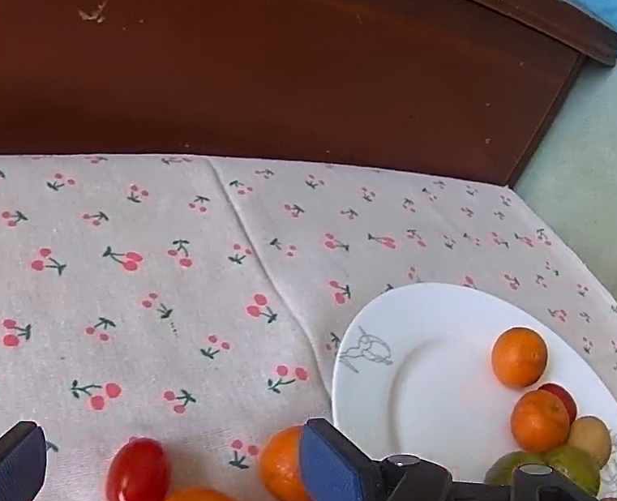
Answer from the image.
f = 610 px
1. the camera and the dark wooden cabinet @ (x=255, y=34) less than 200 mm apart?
nope
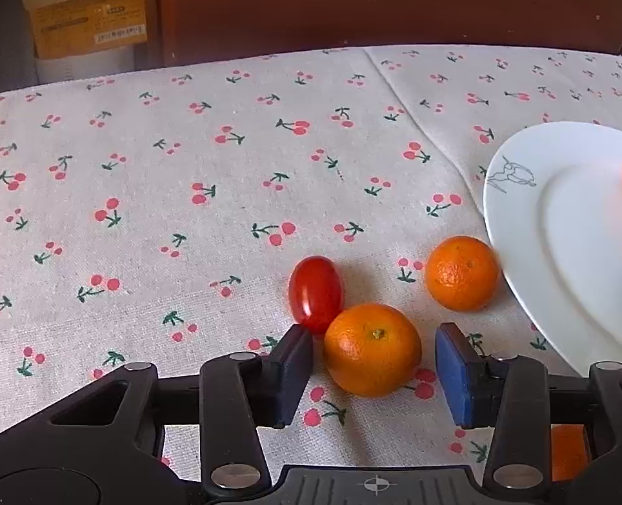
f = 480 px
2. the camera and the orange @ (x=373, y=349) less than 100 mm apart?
nope
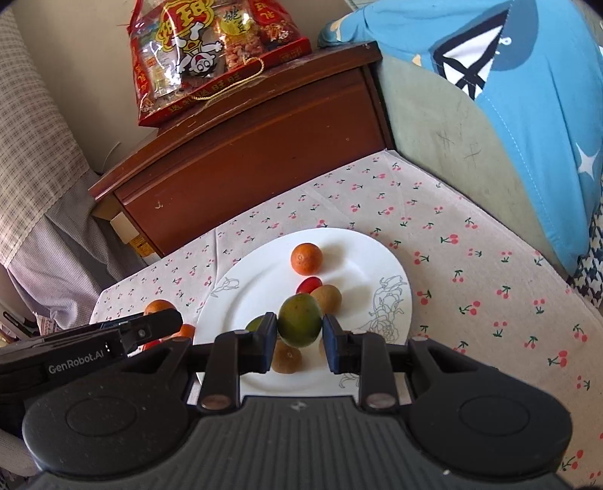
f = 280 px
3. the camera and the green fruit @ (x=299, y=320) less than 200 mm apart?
yep
